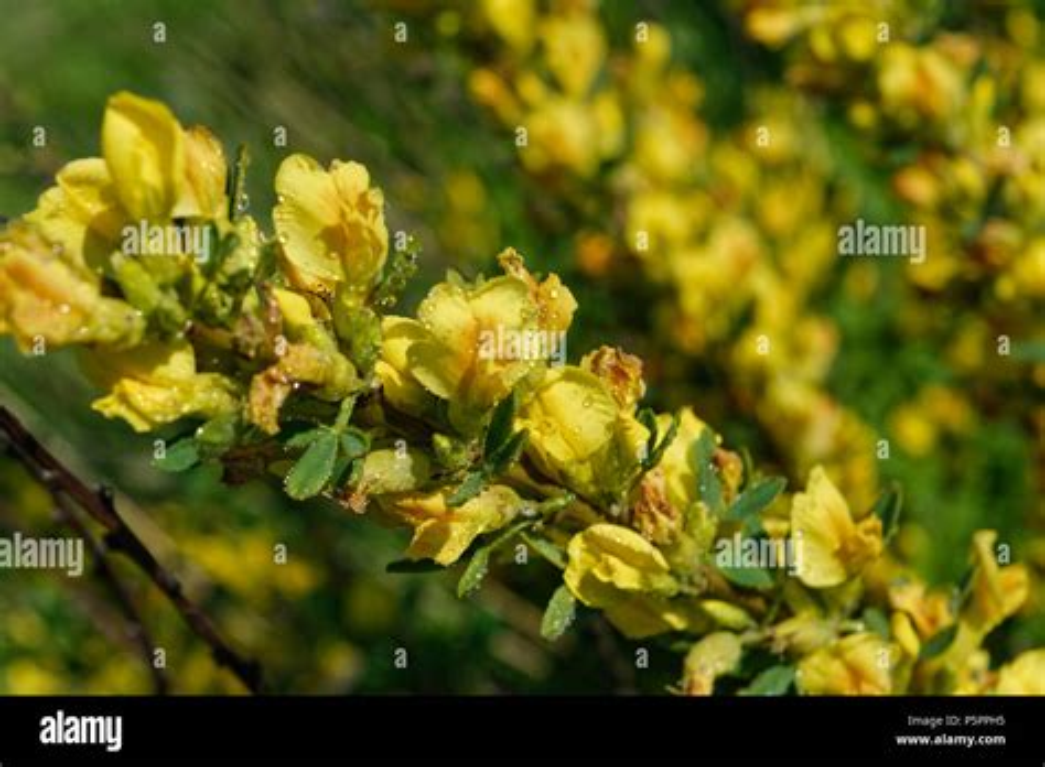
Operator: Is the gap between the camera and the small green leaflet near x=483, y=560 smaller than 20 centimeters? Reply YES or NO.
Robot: NO
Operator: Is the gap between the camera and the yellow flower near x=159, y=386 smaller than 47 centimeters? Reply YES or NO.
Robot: YES
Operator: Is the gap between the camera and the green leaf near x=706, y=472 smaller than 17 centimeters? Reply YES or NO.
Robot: NO
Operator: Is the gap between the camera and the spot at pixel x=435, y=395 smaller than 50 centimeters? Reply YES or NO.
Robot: YES
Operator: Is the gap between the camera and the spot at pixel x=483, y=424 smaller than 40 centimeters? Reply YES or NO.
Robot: YES
